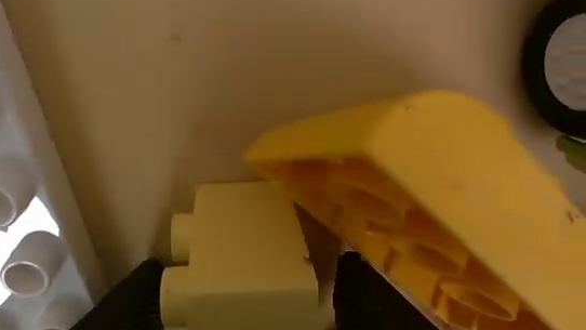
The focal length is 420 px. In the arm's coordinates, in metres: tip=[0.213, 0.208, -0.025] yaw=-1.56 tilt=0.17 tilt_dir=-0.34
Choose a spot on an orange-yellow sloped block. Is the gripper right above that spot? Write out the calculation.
Orange-yellow sloped block: at (477, 197)
Where the gripper would land: (251, 279)
Gap right in the picture ≈ 0.031 m
Gap up in the picture ≈ 0.032 m
Picture right, in the arm's axes = (cos(yaw), sin(yaw)) = (cos(-1.56), sin(-1.56)) = (0.011, -1.000)
Picture up, in the arm's axes = (-sin(yaw), cos(yaw)) = (1.000, 0.011)
Move = gap right × picture right + gap up × picture up = 0.031 × (0.011, -1.000) + 0.032 × (1.000, 0.011) = (0.032, -0.031) m
Target = tip + move = (0.213, 0.208) + (0.032, -0.031) = (0.245, 0.177) m
Distance to move = √(0.032² + (-0.031)²) = 0.045 m
Lined up (within 0.02 m)? 0.045 ≥ 0.02, so no
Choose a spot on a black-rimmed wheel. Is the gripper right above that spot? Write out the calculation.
Black-rimmed wheel: at (567, 63)
Where the gripper would land: (251, 279)
Gap right in the picture ≈ 0.061 m
Gap up in the picture ≈ 0.048 m
Picture right, in the arm's axes = (cos(yaw), sin(yaw)) = (cos(-1.56), sin(-1.56)) = (0.011, -1.000)
Picture up, in the arm's axes = (-sin(yaw), cos(yaw)) = (1.000, 0.011)
Move = gap right × picture right + gap up × picture up = 0.061 × (0.011, -1.000) + 0.048 × (1.000, 0.011) = (0.049, -0.060) m
Target = tip + move = (0.213, 0.208) + (0.049, -0.060) = (0.262, 0.148) m
Distance to move = √(0.049² + (-0.060)²) = 0.077 m
Lined up (within 0.02 m)? 0.077 ≥ 0.02, so no
